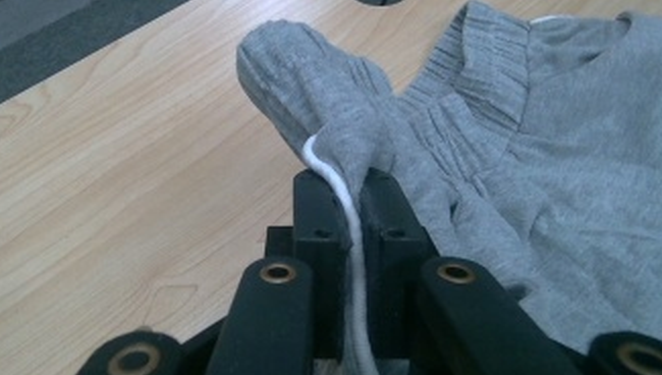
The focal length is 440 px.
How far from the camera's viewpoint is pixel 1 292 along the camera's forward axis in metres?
0.211

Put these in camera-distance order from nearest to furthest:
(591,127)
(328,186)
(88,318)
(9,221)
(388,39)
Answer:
(328,186), (88,318), (9,221), (591,127), (388,39)

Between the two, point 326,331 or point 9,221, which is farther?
point 9,221

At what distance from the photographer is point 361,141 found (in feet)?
0.377

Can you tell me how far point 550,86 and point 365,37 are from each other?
120 mm

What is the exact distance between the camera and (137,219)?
0.233m

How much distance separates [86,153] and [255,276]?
0.751 feet

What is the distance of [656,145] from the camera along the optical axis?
0.244 meters

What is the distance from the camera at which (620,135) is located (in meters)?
0.250

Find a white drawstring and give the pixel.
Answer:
[353,239]

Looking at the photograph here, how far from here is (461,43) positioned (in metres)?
0.287

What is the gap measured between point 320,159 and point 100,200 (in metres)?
0.178

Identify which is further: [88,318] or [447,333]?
[88,318]

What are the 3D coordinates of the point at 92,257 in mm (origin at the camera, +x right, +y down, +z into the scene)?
(-124, 37, 222)

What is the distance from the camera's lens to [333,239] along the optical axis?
0.260 feet

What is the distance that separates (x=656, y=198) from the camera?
233 mm

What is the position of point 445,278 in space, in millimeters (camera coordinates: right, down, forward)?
(18, 14, 73)

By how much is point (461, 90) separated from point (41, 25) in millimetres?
1308
